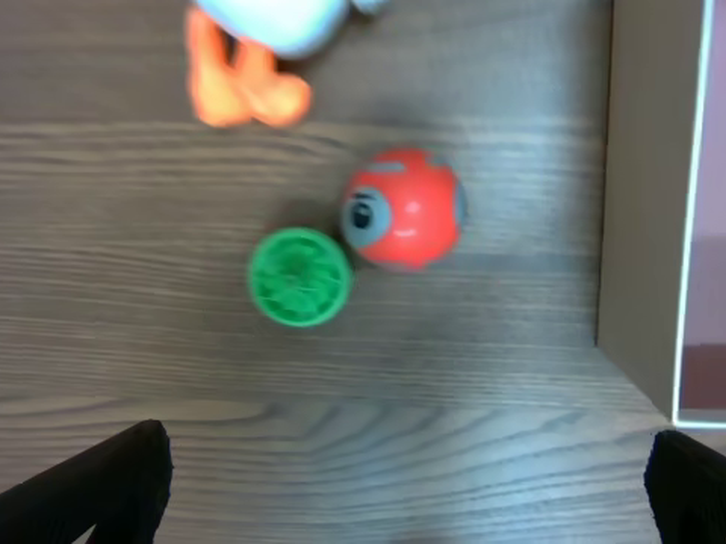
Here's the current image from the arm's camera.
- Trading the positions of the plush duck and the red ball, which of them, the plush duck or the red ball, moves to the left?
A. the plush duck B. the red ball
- B. the red ball
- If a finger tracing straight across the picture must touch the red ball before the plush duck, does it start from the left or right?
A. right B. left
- A. right
